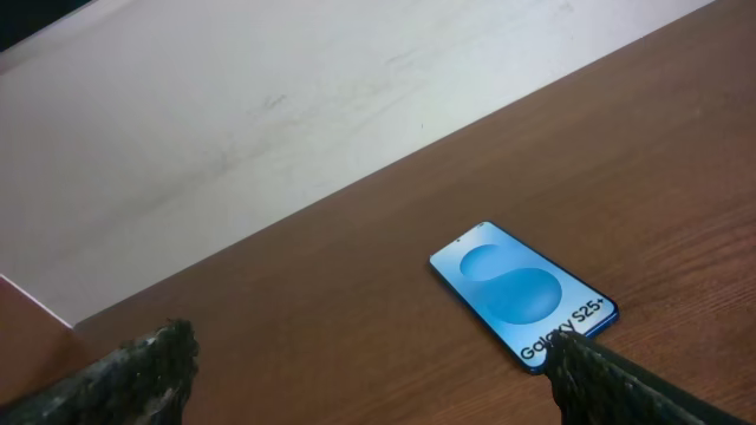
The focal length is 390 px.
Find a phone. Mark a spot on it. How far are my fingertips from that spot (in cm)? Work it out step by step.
Where the fingertips would meet: pixel (375, 348), depth ≈ 9.5 cm
Phone: pixel (523, 294), depth ≈ 29.5 cm
Forward = object depth − fingertip depth = 29.5 − 9.5 = 20.0 cm
Right of the fingertips ≈ 11.3 cm
Down from the fingertips ≈ 2.9 cm
Distance = √(forward² + right² + down²) = √(20.0² + 11.3² + 2.9²) = 23.2 cm
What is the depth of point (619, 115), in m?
0.452
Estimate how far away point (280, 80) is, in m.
0.551
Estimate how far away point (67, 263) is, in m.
0.625
